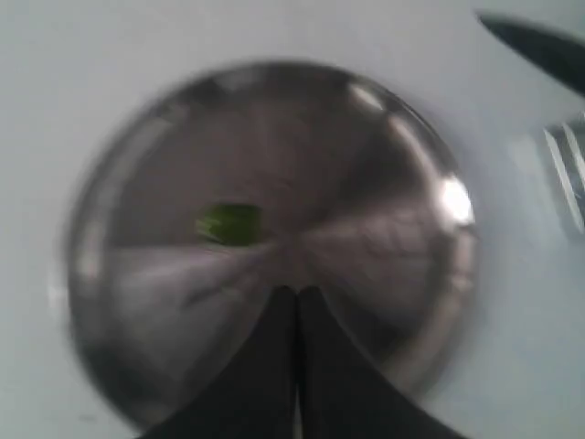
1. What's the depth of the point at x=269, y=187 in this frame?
31.1 centimetres
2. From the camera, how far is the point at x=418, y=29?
39.4 centimetres
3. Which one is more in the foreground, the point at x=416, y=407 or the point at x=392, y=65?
The point at x=416, y=407
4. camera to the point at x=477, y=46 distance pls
40.6 centimetres
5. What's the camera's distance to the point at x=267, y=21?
36.0 centimetres
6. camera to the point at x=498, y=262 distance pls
34.3 centimetres
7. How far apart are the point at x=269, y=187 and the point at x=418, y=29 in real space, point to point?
20.5 centimetres
